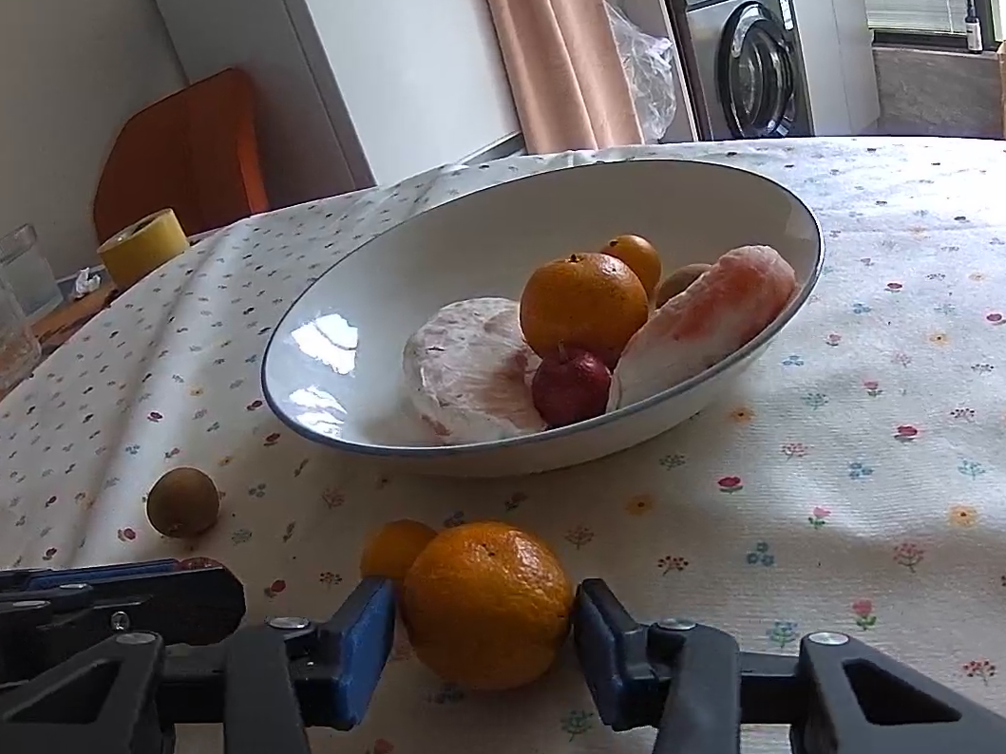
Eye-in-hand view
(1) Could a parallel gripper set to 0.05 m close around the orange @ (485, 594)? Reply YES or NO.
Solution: YES
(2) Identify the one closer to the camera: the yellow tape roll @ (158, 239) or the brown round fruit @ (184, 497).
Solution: The brown round fruit
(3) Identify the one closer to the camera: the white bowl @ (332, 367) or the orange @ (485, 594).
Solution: The orange
